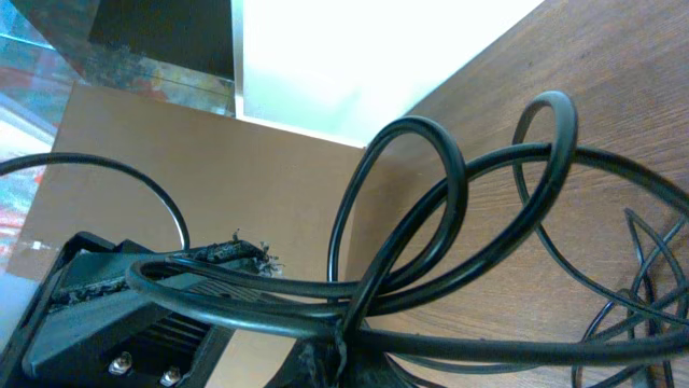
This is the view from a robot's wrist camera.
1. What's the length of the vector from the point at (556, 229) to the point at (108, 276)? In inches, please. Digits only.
14.4
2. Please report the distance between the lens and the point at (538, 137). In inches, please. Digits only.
15.3
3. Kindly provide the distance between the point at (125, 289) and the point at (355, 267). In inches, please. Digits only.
30.5
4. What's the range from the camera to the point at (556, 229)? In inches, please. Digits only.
13.4
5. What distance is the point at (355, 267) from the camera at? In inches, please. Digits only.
34.6
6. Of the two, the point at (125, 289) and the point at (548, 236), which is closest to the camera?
point at (125, 289)
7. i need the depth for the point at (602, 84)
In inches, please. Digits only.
12.7
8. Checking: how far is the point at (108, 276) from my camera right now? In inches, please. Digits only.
5.3
